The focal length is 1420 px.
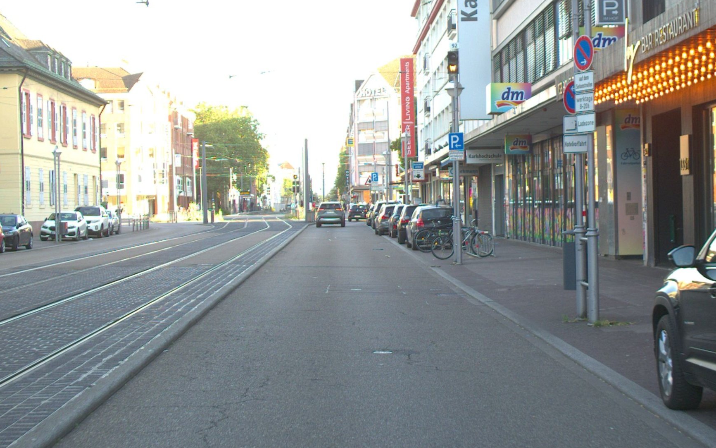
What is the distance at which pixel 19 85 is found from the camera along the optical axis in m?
74.8

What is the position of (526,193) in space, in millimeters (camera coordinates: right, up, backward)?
(5968, 1068, -50236)

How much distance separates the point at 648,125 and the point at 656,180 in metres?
3.61

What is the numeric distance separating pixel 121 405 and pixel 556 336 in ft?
22.0

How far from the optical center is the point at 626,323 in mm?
16647

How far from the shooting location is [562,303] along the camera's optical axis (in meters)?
20.4

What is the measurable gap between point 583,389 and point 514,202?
4479cm

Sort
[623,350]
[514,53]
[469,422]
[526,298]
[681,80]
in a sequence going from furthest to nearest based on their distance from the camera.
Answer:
[514,53] → [681,80] → [526,298] → [623,350] → [469,422]

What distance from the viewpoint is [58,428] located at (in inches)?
354

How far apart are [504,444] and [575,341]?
21.5 feet

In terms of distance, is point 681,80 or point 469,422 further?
point 681,80

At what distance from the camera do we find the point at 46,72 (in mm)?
78068

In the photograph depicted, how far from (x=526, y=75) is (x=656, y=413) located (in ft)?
132

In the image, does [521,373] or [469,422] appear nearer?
[469,422]

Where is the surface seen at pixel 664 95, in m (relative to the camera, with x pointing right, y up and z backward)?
(5.88, 2.44, -27.21)

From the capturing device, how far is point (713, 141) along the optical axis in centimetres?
2525

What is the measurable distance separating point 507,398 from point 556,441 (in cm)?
206

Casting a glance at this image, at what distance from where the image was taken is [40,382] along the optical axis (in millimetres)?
11395

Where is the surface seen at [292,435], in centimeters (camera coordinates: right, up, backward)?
(-42, -137, -921)

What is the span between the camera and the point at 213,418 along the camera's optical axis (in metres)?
9.85

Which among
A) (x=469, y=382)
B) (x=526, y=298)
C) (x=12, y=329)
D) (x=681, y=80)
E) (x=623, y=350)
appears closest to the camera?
(x=469, y=382)

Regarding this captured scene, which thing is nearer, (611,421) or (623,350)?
(611,421)

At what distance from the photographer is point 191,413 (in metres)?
10.2
